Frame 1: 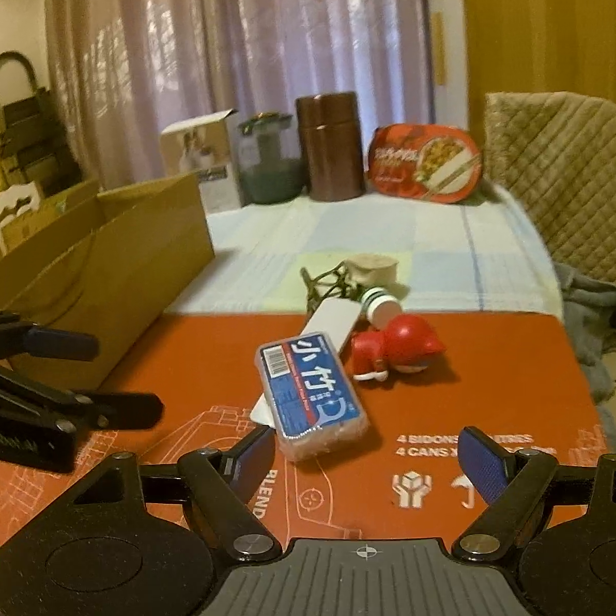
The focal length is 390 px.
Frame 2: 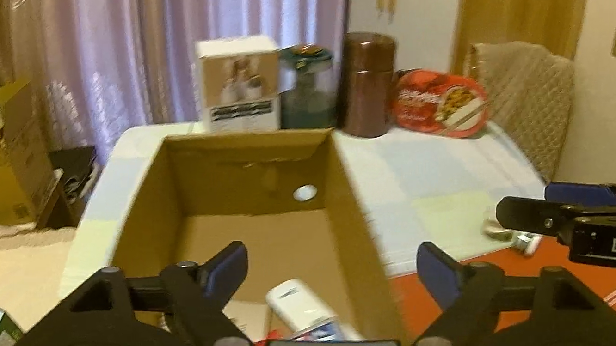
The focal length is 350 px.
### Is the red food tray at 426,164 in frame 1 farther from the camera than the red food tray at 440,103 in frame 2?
no

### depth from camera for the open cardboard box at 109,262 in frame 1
317 mm

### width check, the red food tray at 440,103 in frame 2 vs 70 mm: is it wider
yes

